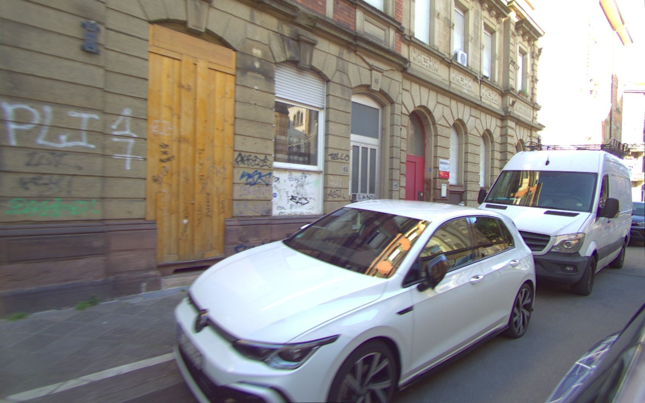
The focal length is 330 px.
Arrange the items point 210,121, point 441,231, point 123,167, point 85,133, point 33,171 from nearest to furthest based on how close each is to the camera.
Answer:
1. point 441,231
2. point 33,171
3. point 85,133
4. point 123,167
5. point 210,121

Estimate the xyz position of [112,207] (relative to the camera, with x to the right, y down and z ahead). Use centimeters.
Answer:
(-274, 12, 443)

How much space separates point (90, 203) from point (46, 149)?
2.46 feet

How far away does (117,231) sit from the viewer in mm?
4445

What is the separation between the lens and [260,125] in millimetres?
5897

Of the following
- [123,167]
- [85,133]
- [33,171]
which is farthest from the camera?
[123,167]

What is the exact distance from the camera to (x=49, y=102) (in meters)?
3.92

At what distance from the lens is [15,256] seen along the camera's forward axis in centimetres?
368

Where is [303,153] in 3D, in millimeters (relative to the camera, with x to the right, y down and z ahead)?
(-316, -938, 7331)

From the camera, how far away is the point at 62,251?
12.9 feet

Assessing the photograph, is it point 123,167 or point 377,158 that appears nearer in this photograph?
point 123,167

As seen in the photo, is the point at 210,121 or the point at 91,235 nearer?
the point at 91,235

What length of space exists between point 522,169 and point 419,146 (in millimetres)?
3594

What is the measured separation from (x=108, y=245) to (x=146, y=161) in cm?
119

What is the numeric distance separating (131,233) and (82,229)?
1.90ft

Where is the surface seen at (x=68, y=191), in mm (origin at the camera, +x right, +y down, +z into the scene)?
(-3041, -74, 4054)

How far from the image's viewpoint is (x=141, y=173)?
15.3ft

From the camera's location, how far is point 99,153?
14.0 feet

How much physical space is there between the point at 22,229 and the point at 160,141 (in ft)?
6.21

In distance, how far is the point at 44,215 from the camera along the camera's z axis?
391cm

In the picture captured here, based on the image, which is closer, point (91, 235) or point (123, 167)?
point (91, 235)

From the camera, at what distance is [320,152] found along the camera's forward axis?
7090 millimetres

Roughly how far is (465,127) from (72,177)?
1069cm
